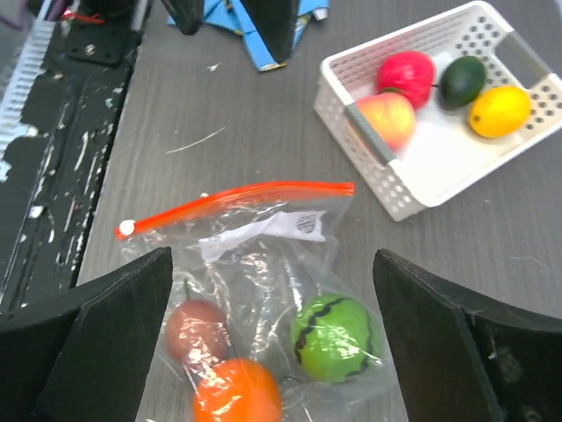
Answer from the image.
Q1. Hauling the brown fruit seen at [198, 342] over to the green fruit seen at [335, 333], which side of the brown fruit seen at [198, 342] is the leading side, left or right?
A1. Right

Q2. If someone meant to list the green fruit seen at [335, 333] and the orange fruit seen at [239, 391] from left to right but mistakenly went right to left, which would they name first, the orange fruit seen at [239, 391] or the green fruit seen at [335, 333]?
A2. The green fruit

